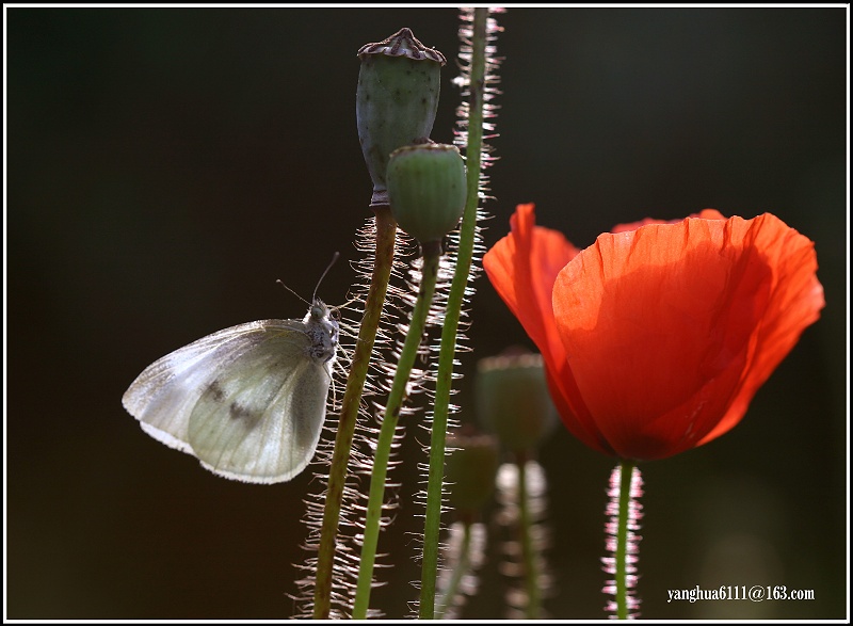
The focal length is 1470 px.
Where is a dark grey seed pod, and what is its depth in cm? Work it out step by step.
Pixel: (396, 100)
Edge pixels: (372, 203), (408, 30)
Apparent span = sqrt((408 - 372)^2 + (203 - 30)^2) = 177 px
Actual span: about 2.3 cm
Depth = focal length * actual span / apparent span = 1470 * 2.3 / 177 = 19.1 cm
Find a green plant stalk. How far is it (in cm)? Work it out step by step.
Pixel: (453, 323)
Edge pixels: (423, 618), (487, 12)
Apparent span = sqrt((487 - 423)^2 + (618 - 12)^2) = 609 px
Actual span: about 7.4 cm
Depth = focal length * actual span / apparent span = 1470 * 7.4 / 609 = 17.9 cm
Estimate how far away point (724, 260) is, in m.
0.202
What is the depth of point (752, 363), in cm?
20.5
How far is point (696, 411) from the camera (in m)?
0.204
